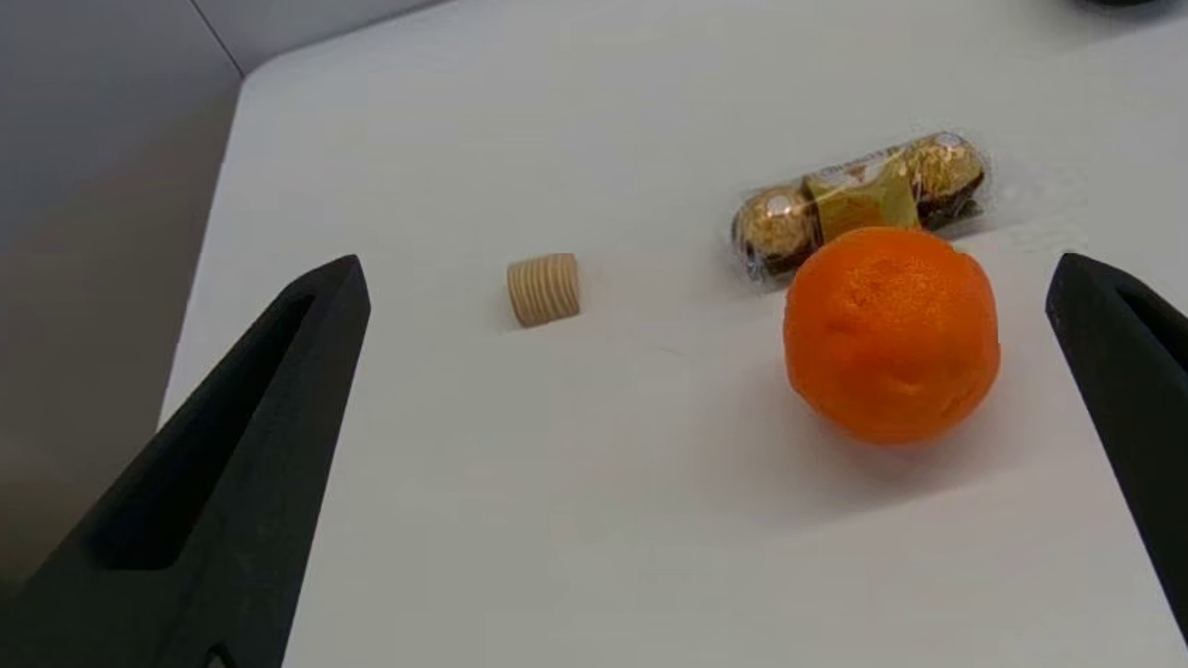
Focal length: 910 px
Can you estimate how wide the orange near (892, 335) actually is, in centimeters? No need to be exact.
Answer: 7
